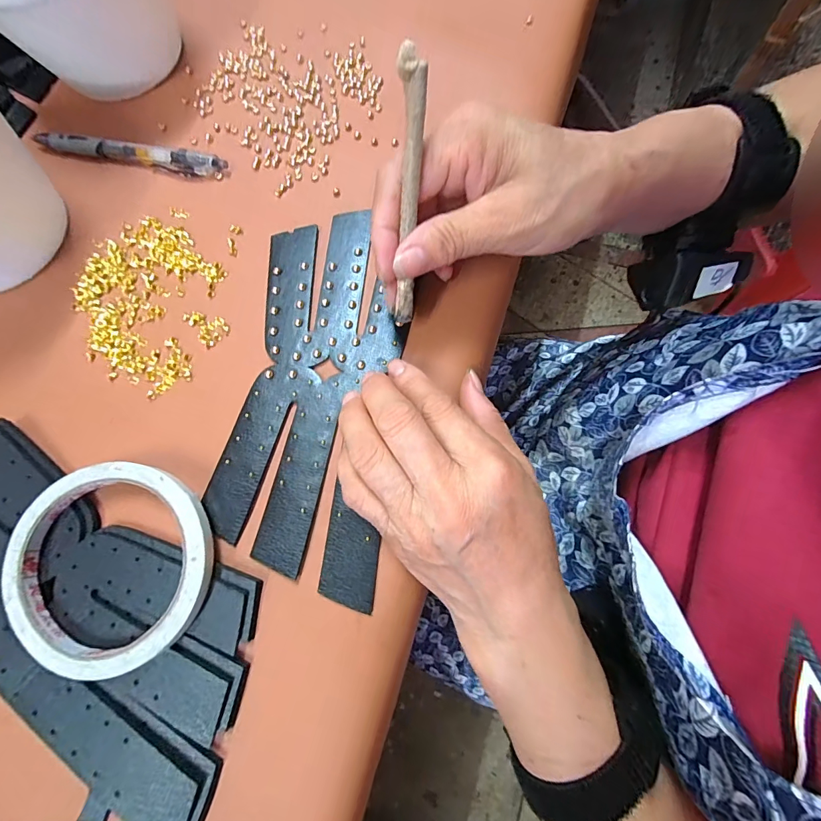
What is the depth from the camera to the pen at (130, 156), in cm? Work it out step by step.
Edges: (33, 136), (228, 169)
Actual size across the view ≈ 13.2 cm
Apparent size = √((228 − 33)² + (169 − 136)²) = 198 px
Focal length ≈ 400 px
Distance from the camera = focal length × actual size / apparent size = 400 × 13.2 / 198 = 26.7 cm
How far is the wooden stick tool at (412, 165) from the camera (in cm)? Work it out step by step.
Edges: (413, 42), (408, 322)
Actual size across the view ≈ 12.0 cm
Apparent size = √((413 − 408)² + (322 − 42)²) = 280 px
Distance from the camera = focal length × actual size / apparent size = 400 × 12.0 / 280 = 17.1 cm
